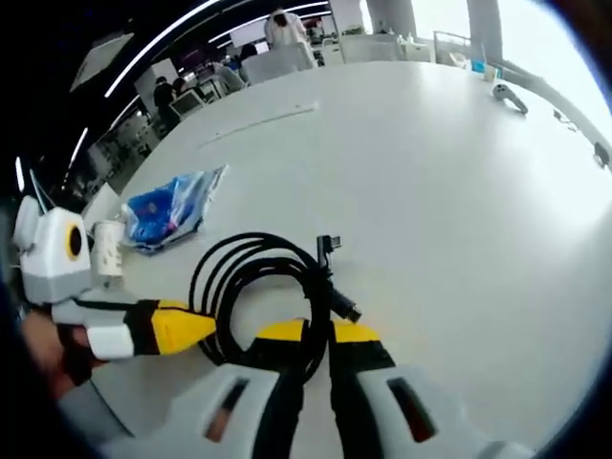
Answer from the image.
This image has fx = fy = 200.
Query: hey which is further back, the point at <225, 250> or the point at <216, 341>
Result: the point at <225, 250>
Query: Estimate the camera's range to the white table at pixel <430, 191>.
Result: 164 millimeters
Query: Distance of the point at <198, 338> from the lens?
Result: 106 millimeters
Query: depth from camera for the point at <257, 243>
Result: 152 millimeters
